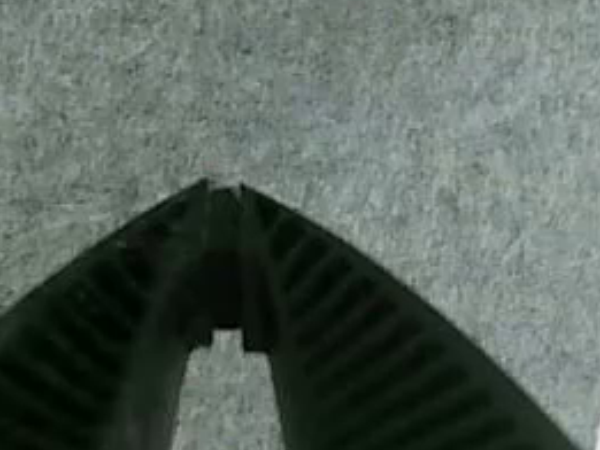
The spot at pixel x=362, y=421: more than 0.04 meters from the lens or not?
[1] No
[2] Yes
[2]
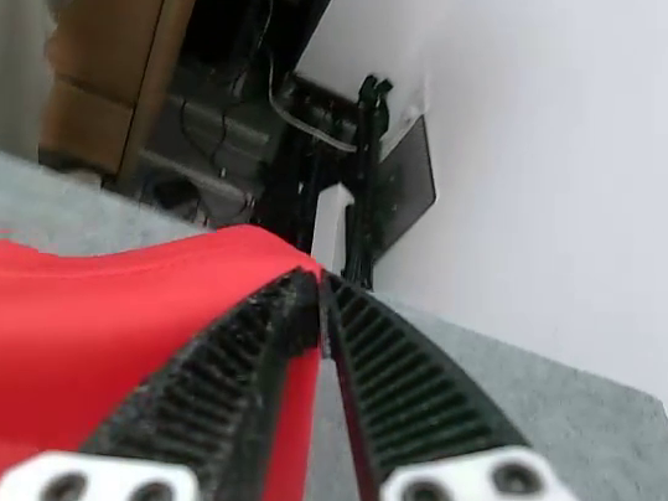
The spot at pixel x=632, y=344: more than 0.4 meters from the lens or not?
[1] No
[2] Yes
[2]
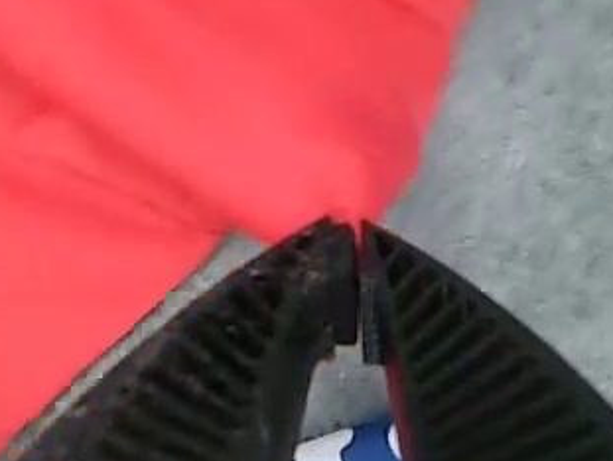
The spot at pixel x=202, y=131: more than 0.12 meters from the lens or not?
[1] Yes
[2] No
[1]
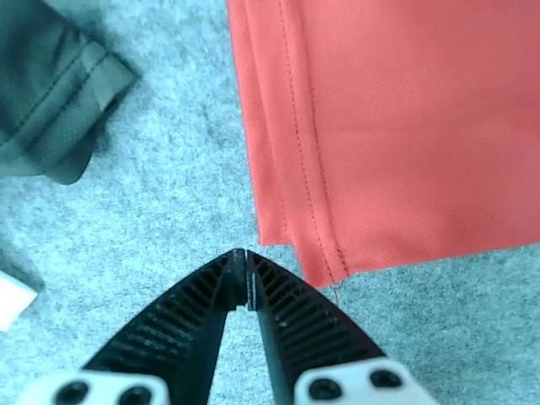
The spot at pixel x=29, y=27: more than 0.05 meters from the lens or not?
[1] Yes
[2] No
[1]
